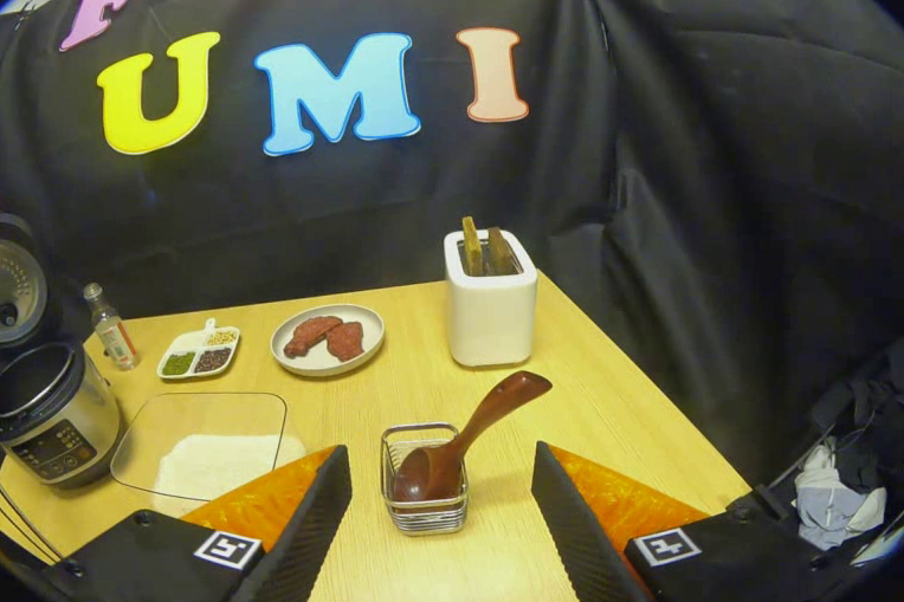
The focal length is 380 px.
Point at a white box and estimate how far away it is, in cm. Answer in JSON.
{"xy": [492, 301], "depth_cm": 51.6}
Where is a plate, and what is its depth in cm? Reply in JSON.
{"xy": [320, 362], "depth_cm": 60.1}
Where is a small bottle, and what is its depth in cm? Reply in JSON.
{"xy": [120, 348], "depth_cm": 53.6}
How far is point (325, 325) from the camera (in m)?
0.678
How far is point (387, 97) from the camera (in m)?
0.772
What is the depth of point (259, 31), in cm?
59.4
